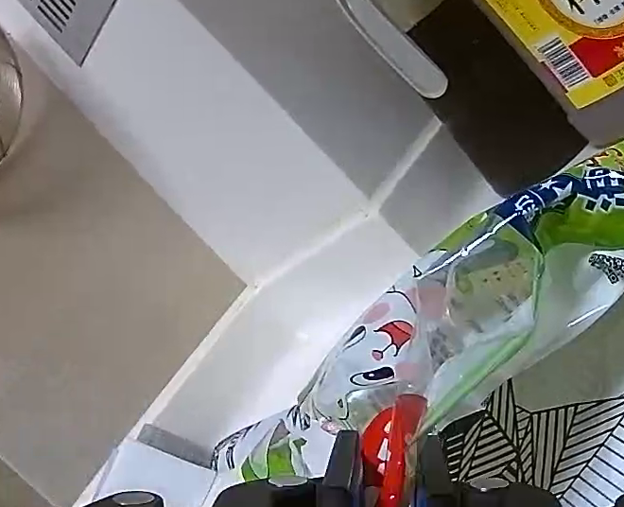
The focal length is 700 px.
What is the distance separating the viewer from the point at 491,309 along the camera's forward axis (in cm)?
12.9

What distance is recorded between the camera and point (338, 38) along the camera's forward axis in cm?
46.0

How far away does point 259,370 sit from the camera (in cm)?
49.0

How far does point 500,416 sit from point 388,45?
0.772 ft

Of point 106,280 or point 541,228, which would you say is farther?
point 106,280

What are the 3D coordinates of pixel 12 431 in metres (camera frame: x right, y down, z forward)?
(-0.186, 0.106, 0.399)

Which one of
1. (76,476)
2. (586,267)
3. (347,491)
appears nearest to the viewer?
(347,491)

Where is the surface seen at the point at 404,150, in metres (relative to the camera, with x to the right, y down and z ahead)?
(0.059, -0.067, 0.454)

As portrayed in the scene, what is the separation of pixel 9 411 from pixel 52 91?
23.3 cm

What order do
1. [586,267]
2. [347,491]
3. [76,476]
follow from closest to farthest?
[347,491] < [586,267] < [76,476]

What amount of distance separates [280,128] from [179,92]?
76mm

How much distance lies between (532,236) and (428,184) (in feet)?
1.050

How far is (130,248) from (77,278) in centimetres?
4.7

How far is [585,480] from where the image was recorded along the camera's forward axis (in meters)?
0.153

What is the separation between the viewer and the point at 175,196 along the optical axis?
0.507 metres

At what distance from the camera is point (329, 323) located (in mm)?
486

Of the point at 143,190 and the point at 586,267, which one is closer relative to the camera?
the point at 586,267

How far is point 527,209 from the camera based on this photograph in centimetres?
12.9

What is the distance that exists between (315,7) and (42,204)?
0.749 ft

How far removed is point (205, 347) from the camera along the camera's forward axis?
1.579 ft

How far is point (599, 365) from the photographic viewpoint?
0.583 feet

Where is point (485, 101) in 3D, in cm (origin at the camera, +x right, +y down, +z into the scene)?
(9.7, -8.7, 38.8)

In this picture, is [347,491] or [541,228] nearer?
[347,491]
